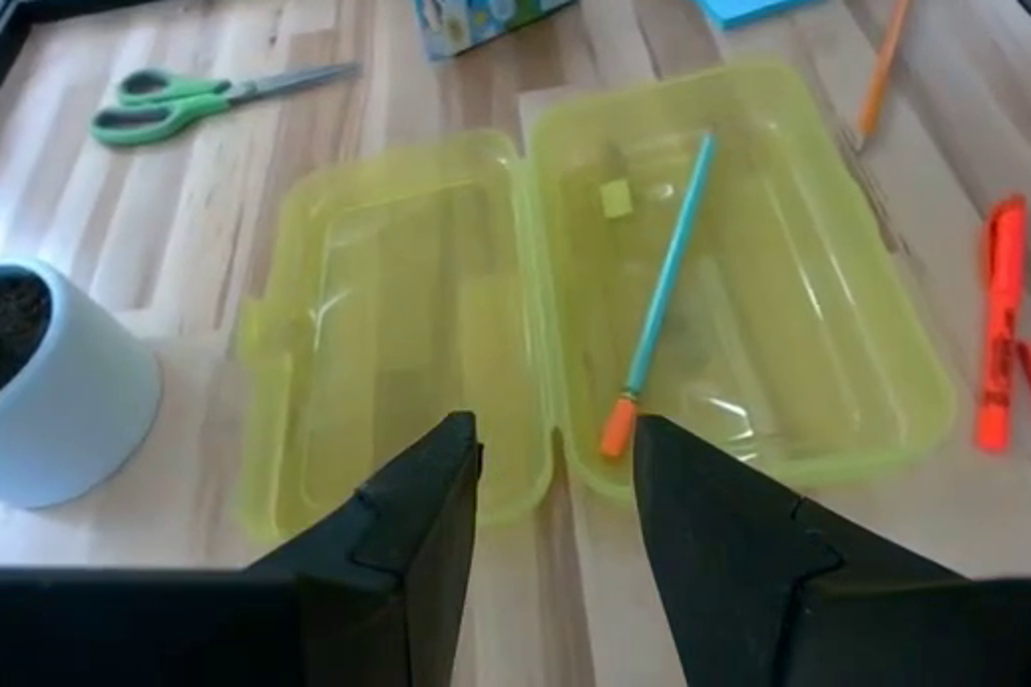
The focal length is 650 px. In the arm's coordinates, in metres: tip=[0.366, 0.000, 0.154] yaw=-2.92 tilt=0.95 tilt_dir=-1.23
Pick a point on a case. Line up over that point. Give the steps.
Case: pixel (604, 349)
Where the gripper would land: (604, 625)
Gap right in the picture ≈ 0.009 m
Gap up in the picture ≈ 0.121 m
Picture right, in the arm's axes = (cos(yaw), sin(yaw)) = (cos(-2.92), sin(-2.92)) = (-0.976, -0.220)
Picture up, in the arm's axes = (-sin(yaw), cos(yaw)) = (0.220, -0.976)
Move = gap right · picture right + gap up · picture up = 0.009 · (-0.976, -0.220) + 0.121 · (0.220, -0.976) = (0.018, -0.120) m
New position = tip + move = (0.366, 0.000) + (0.018, -0.120) = (0.384, -0.120) m
Distance to move = √(0.018² + (-0.120)²) = 0.121 m
Lined up to begin with (within 0.02 m)? 0.121 ≥ 0.02, so no
